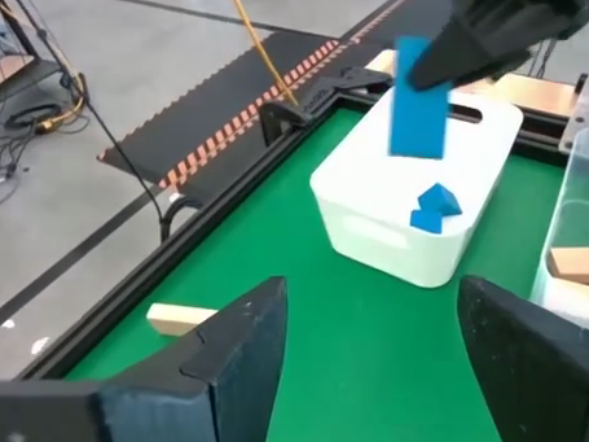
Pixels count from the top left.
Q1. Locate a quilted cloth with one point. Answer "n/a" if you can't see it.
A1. n/a

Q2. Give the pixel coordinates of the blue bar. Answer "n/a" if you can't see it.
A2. (417, 97)

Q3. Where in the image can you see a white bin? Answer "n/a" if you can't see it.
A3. (388, 228)

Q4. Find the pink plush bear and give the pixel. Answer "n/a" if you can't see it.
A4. n/a

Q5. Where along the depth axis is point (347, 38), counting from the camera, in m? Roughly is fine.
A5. 2.6

